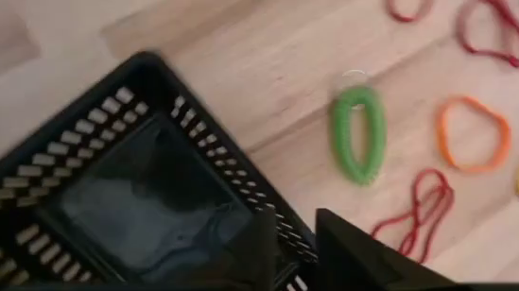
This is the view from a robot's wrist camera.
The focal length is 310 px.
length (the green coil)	6cm.
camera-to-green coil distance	19cm.
